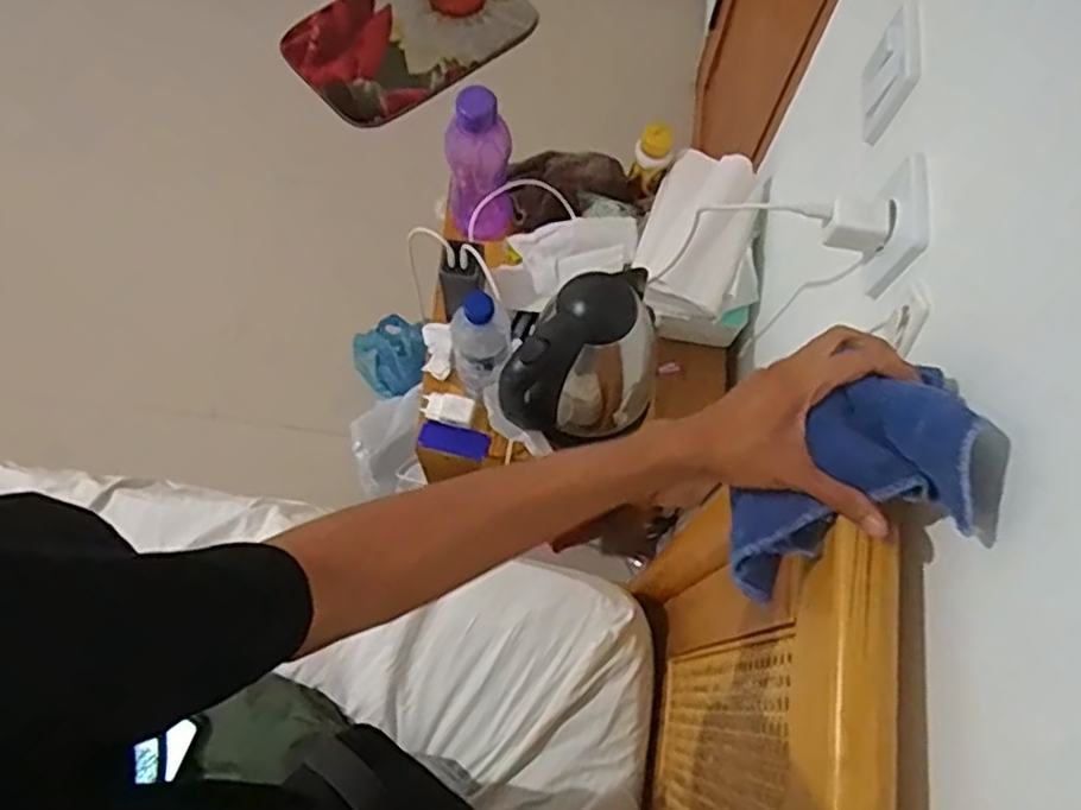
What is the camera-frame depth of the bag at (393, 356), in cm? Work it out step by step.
Edge pixels: (390, 314), (390, 398)
Physical span across the view ≈ 16.3 cm
Apparent span = 398 - 314 = 84 px
Focal length ≈ 770 px
Distance = focal length · physical span / apparent span = 770 · 16.3 / 84 = 149.4 cm
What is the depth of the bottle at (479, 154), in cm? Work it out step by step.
Edge pixels: (476, 84), (480, 241)
Physical span across the view ≈ 19.5 cm
Apparent span = √((480 - 476)² + (241 - 84)²) = 157 px
Distance = focal length · physical span / apparent span = 770 · 19.5 / 157 = 95.6 cm
